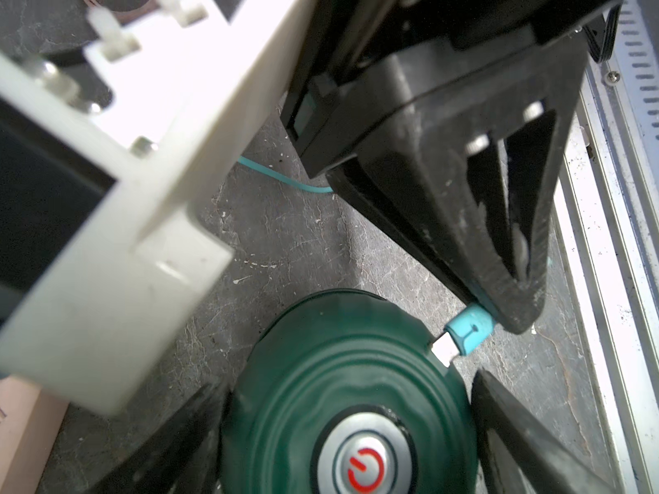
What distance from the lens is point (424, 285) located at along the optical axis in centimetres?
19.5

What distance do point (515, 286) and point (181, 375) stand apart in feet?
0.65

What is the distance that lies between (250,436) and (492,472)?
66 mm

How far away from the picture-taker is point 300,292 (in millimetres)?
196

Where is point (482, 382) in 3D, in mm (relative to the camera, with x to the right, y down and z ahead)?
(46, 38, 81)

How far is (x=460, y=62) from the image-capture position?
5.2 centimetres

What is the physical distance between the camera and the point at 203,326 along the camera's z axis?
7.64 inches

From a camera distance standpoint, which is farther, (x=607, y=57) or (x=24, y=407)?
(x=607, y=57)

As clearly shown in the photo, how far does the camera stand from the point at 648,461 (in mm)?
173

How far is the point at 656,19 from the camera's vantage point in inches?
8.92

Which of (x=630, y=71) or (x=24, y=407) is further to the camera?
(x=630, y=71)

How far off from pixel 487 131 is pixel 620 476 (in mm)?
254

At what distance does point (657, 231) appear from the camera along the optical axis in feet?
0.64

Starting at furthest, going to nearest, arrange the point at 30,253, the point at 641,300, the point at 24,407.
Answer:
the point at 641,300 > the point at 24,407 > the point at 30,253

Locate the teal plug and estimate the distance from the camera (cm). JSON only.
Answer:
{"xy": [469, 327], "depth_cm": 8.5}

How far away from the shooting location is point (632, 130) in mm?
210

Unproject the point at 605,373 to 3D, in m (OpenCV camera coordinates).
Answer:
(0.195, 0.083, 0.183)

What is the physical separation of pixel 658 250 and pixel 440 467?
0.869ft
